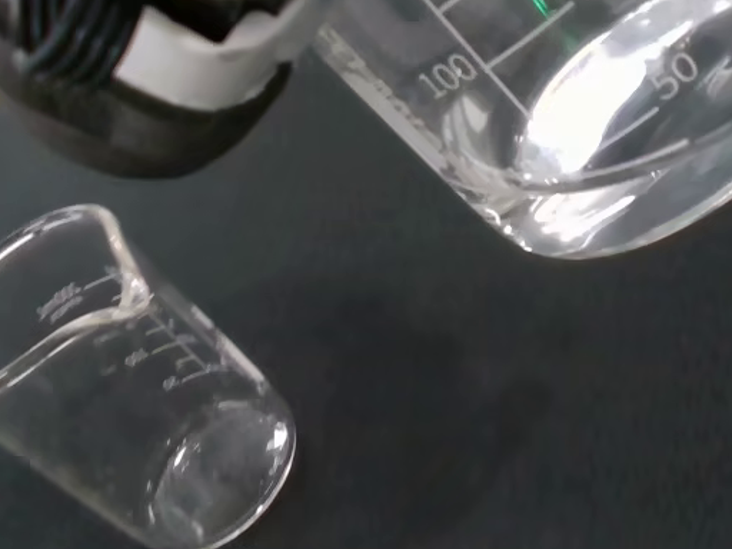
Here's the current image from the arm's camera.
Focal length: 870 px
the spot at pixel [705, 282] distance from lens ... 26 centimeters
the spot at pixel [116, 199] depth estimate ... 47 centimeters
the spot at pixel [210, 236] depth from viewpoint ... 40 centimeters
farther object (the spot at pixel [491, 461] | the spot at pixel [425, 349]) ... the spot at pixel [425, 349]
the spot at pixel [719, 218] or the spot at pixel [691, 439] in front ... the spot at pixel [691, 439]
